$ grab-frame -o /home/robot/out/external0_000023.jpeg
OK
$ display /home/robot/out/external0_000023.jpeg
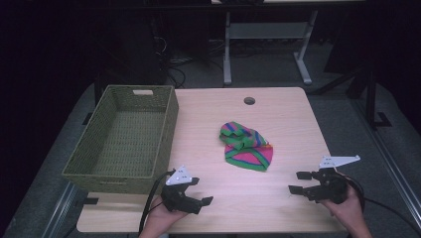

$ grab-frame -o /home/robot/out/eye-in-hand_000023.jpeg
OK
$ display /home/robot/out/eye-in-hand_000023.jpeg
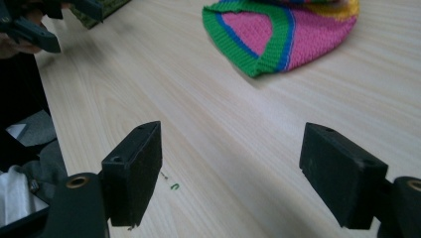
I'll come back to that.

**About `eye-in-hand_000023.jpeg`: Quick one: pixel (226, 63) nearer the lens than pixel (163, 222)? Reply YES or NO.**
NO

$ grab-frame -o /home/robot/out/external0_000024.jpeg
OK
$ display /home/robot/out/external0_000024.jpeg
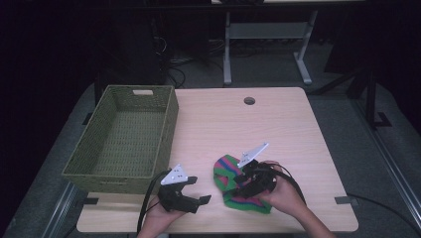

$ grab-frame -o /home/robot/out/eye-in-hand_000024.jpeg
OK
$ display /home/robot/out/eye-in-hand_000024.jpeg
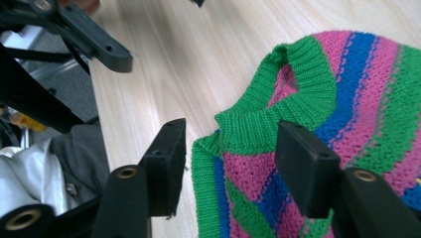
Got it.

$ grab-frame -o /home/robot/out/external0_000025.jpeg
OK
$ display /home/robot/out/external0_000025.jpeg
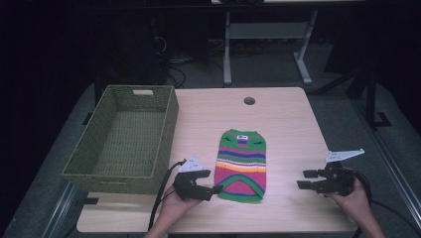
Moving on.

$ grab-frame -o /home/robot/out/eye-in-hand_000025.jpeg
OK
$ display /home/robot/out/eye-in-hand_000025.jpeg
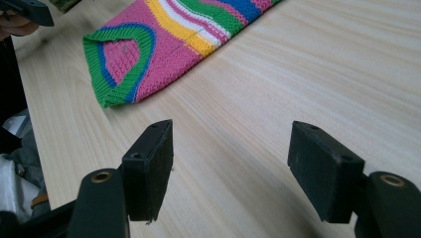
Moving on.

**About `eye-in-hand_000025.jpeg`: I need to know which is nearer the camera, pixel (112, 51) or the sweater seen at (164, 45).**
sweater seen at (164, 45)

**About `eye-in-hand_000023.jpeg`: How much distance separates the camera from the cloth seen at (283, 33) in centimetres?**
20.0

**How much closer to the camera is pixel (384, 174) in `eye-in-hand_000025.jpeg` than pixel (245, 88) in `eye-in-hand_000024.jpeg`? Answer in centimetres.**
11.5

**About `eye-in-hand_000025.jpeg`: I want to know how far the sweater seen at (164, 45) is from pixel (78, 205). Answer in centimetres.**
18.1

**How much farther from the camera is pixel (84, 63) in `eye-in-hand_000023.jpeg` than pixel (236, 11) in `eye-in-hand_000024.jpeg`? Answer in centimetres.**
11.1

